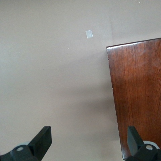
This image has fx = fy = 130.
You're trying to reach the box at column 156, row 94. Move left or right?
right
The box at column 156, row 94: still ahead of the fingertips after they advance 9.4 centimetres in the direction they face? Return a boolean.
true
